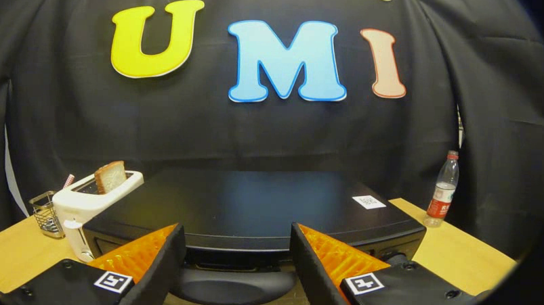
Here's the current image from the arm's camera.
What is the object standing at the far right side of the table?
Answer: A plastic bottle with a red cap
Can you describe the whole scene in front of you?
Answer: A large black box-shaped object with a handle at the front sits on a light wooden table, with a white toaster holding bread and a small wire rack to its left and a plastic bottle to its right. Behind the table hangs a dark curtain with big colourful letters on it. Your two gripper fingers, with orange inner parts and black-and-white markers beside them, reach in from the bottom.
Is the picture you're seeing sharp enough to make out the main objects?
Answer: Yes, it's a little soft, but the main objects are clear enough to make out.
I need to know if the point at [253, 214] is closer than 50 cm to the camera.
Answer: yes
